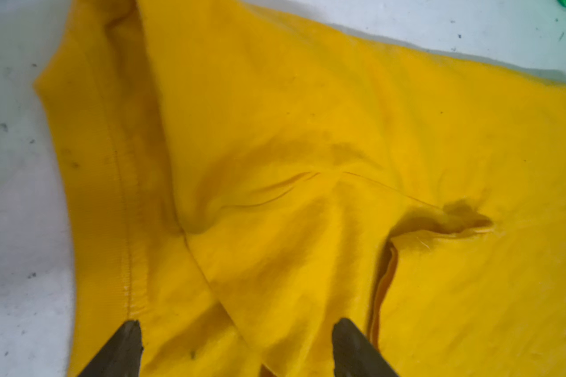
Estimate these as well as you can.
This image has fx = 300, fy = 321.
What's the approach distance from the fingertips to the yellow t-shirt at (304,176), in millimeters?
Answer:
58 millimeters
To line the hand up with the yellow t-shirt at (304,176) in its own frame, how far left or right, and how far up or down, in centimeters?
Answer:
right by 3.1 centimeters, up by 2.4 centimeters
